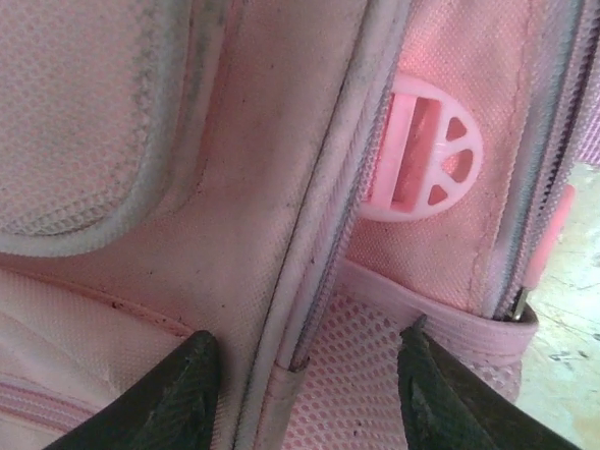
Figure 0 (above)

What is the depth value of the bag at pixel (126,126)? 2.6 inches.
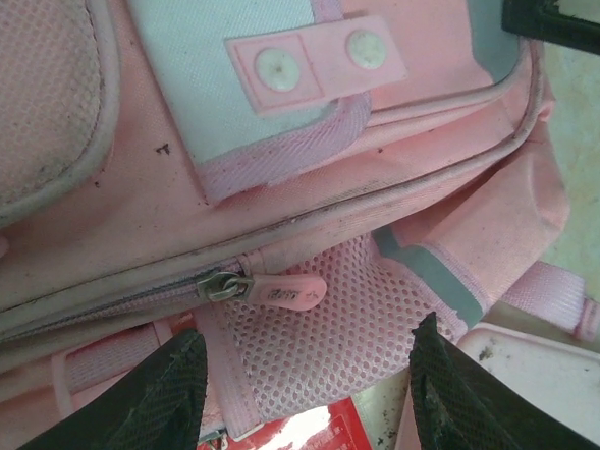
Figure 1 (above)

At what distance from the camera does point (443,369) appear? 2.9 inches.
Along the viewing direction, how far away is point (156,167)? 4.3 inches.
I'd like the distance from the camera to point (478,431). 2.4 inches.
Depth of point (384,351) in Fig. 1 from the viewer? 5.1 inches.
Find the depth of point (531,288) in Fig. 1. 7.3 inches.
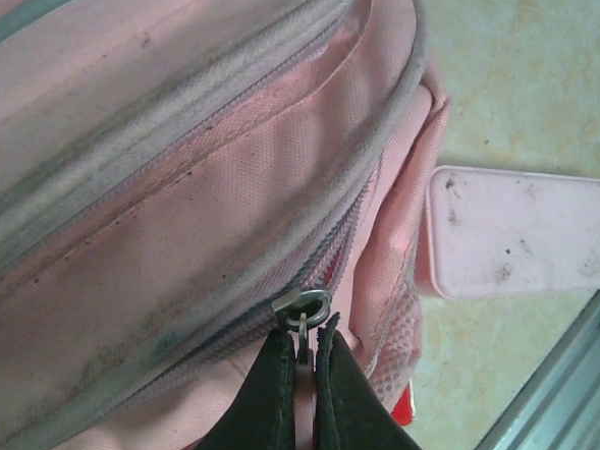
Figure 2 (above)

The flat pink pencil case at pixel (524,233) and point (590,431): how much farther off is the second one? 1.7 inches.
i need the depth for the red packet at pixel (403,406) 9.7 inches.
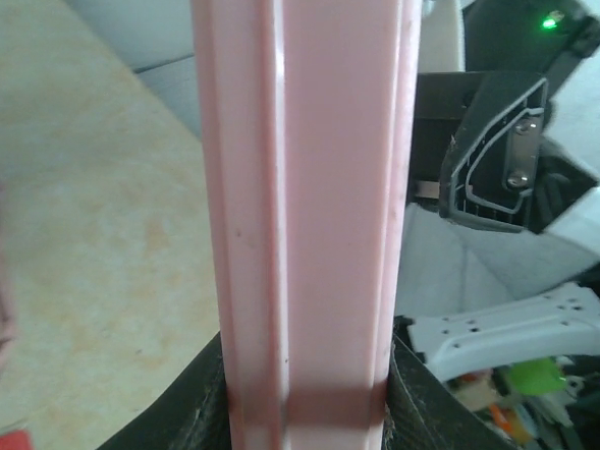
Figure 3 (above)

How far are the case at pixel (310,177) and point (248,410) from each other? 1.9 inches.
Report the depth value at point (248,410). 3.1 inches.
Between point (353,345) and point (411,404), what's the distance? 0.5 inches.
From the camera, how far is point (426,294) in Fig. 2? 10.2 inches.
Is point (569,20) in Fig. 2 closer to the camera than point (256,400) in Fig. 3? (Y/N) N.
